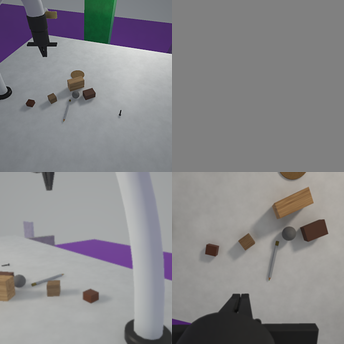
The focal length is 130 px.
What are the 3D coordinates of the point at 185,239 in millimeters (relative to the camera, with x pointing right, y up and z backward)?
(-235, 60, -414)

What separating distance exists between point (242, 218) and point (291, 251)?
0.629 feet

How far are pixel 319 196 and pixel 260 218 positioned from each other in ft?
0.610

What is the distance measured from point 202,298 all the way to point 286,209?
415 mm

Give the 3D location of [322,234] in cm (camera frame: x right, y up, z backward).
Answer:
(19.1, 6.9, -37.6)

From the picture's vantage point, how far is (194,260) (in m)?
0.432

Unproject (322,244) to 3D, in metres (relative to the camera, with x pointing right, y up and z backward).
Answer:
(0.212, 0.043, -0.420)

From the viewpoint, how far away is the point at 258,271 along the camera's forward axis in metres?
0.443

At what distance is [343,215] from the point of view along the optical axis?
1.299 feet

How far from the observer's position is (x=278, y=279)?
1.482 feet

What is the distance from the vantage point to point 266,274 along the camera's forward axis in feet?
1.465

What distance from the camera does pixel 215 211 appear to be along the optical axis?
0.392 m

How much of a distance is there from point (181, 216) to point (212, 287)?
10.09 inches

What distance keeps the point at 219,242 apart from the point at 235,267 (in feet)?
0.326

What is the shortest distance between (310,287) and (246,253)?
0.261 meters

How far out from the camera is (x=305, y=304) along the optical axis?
478 millimetres

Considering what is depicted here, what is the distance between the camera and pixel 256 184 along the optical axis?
1.222 feet

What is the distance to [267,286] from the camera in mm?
458
